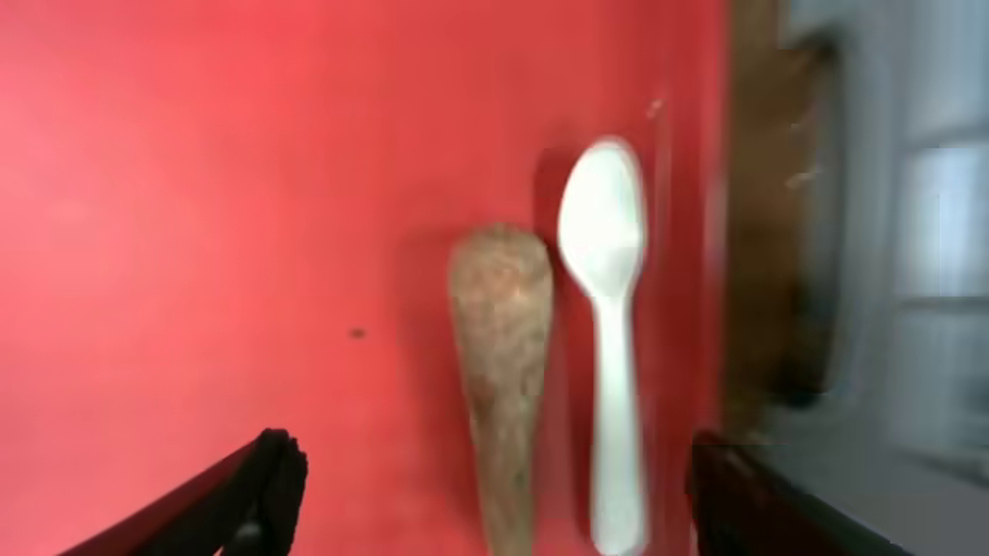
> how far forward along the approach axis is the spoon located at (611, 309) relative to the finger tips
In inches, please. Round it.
4 in
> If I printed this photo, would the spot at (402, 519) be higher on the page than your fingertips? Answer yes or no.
no
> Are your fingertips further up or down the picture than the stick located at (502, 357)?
down
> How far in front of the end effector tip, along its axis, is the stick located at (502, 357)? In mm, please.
63 mm
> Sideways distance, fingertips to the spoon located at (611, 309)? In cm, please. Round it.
right 4 cm
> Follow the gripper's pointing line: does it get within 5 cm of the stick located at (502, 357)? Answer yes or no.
yes
